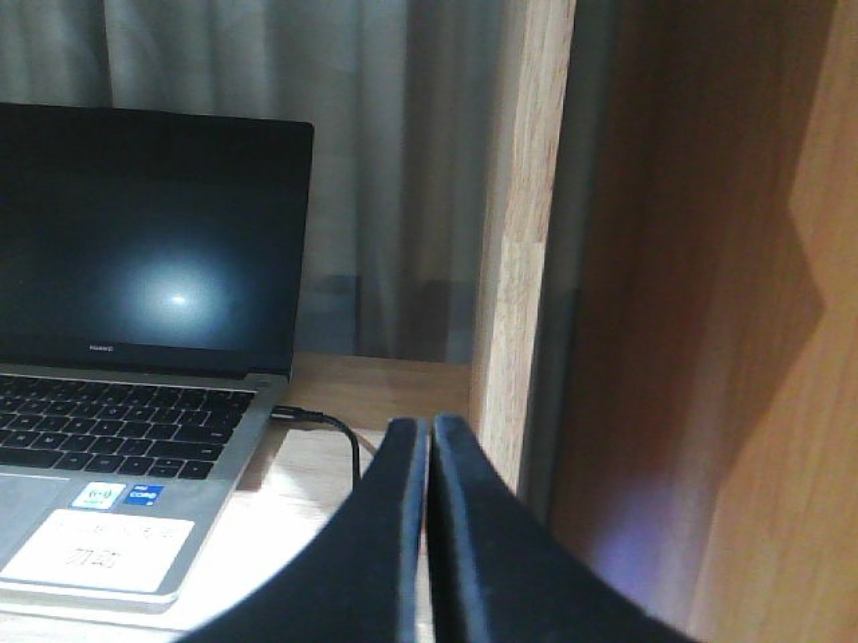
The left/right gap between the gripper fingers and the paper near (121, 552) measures 16.0 cm left.
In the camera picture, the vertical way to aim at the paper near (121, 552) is down.
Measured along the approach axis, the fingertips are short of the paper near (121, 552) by 18.2 cm.
